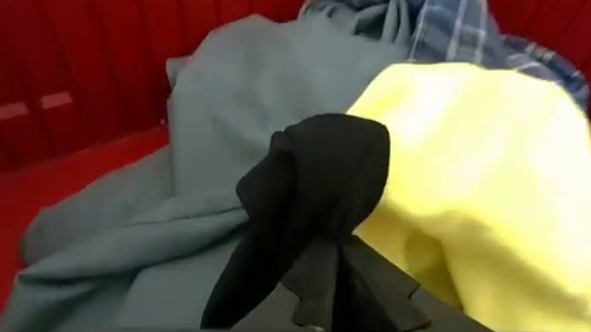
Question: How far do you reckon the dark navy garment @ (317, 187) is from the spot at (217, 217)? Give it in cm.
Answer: Roughly 11.5 cm

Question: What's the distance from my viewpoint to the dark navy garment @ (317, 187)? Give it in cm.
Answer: Roughly 10.6 cm

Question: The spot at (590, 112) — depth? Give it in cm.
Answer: Roughly 35.7 cm

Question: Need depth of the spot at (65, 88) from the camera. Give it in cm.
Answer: Roughly 29.4 cm

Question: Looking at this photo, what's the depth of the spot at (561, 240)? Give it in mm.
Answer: Roughly 143 mm

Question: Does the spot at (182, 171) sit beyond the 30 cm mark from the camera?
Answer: No

